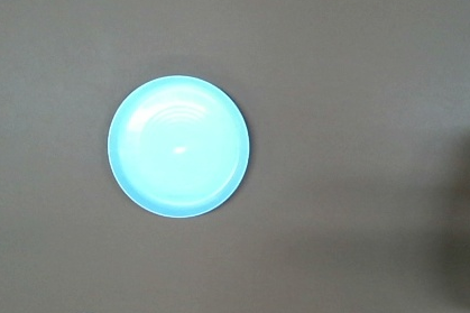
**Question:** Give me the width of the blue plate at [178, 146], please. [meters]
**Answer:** roughly 0.185 m

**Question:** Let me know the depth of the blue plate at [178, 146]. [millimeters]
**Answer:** roughly 581 mm

